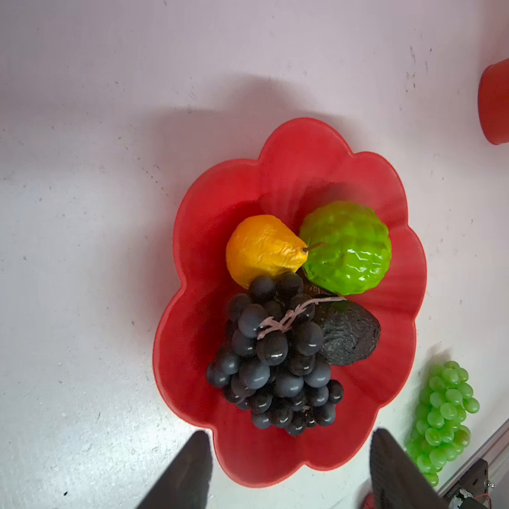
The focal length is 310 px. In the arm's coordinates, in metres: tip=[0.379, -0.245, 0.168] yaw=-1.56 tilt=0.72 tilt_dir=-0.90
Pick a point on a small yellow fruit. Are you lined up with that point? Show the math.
Small yellow fruit: at (265, 251)
Spot straight below the gripper: (178, 352)
Error right in the picture ~ 0.052 m
Error up in the picture ~ 0.057 m
Picture right, in the arm's axes = (cos(yaw), sin(yaw)) = (cos(-1.56), sin(-1.56)) = (0.011, -1.000)
Picture up, in the arm's axes = (-sin(yaw), cos(yaw)) = (1.000, 0.011)
Move = error right * picture right + error up * picture up = 0.052 * (0.011, -1.000) + 0.057 * (1.000, 0.011) = (0.058, -0.051) m
New position = tip + move = (0.379, -0.245) + (0.058, -0.051) = (0.437, -0.296) m
Length of the move = sqrt(0.058**2 + (-0.051)**2) = 0.077 m
Lined up (within 0.02 m)? 0.077 >= 0.02, so no
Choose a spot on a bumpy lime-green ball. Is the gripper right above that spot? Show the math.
Bumpy lime-green ball: at (348, 264)
Spot straight below the gripper: (178, 352)
Error right in the picture ~ 0.117 m
Error up in the picture ~ 0.049 m
Picture right, in the arm's axes = (cos(yaw), sin(yaw)) = (cos(-1.56), sin(-1.56)) = (0.011, -1.000)
Picture up, in the arm's axes = (-sin(yaw), cos(yaw)) = (1.000, 0.011)
Move = error right * picture right + error up * picture up = 0.117 * (0.011, -1.000) + 0.049 * (1.000, 0.011) = (0.050, -0.116) m
New position = tip + move = (0.379, -0.245) + (0.050, -0.116) = (0.429, -0.361) m
Length of the move = sqrt(0.050**2 + (-0.116)**2) = 0.126 m
Lined up (within 0.02 m)? 0.126 >= 0.02, so no
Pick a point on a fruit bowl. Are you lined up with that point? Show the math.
Fruit bowl: at (308, 170)
Spot straight below the gripper: (178, 352)
Error right in the picture ~ 0.104 m
Error up in the picture ~ 0.118 m
Picture right, in the arm's axes = (cos(yaw), sin(yaw)) = (cos(-1.56), sin(-1.56)) = (0.011, -1.000)
Picture up, in the arm's axes = (-sin(yaw), cos(yaw)) = (1.000, 0.011)
Move = error right * picture right + error up * picture up = 0.104 * (0.011, -1.000) + 0.118 * (1.000, 0.011) = (0.119, -0.103) m
New position = tip + move = (0.379, -0.245) + (0.119, -0.103) = (0.498, -0.348) m
Length of the move = sqrt(0.119**2 + (-0.103)**2) = 0.157 m
Lined up (within 0.02 m)? 0.157 >= 0.02, so no
